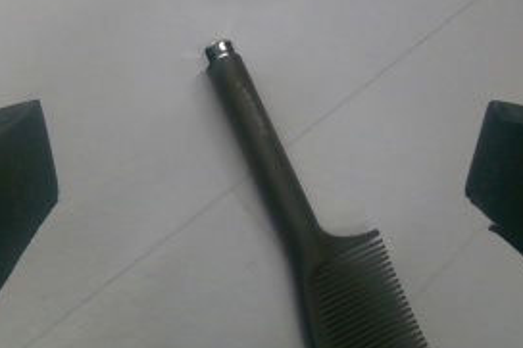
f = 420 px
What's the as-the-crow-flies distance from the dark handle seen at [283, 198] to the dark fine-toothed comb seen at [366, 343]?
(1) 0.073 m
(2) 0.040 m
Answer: (1)
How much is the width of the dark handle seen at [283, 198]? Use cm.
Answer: 1.8 cm
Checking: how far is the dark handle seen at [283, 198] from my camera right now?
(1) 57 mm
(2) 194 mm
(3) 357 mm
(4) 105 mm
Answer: (2)
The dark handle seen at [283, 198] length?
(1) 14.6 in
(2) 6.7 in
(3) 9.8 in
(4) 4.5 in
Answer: (4)
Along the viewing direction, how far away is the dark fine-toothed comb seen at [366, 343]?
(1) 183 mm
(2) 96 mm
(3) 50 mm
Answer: (1)
